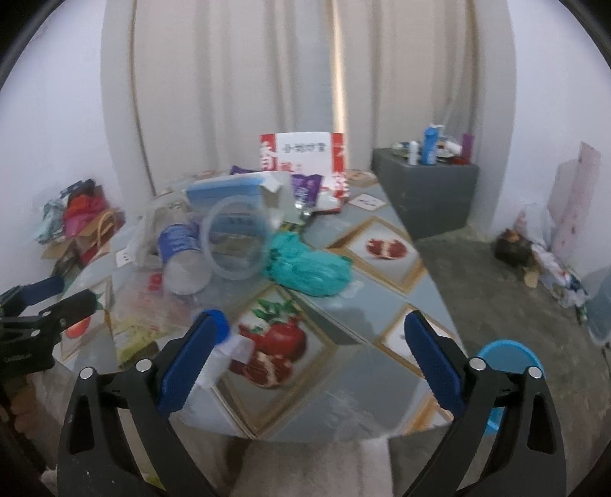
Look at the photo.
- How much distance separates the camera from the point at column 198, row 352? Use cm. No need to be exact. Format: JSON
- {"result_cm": 8}
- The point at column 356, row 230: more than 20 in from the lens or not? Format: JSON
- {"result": false}
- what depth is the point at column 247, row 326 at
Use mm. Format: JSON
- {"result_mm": 231}
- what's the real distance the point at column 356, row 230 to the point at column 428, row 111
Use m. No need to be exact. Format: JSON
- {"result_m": 1.17}
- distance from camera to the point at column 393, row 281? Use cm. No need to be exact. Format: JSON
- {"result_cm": 27}
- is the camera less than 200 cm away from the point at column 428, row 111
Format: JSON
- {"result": true}
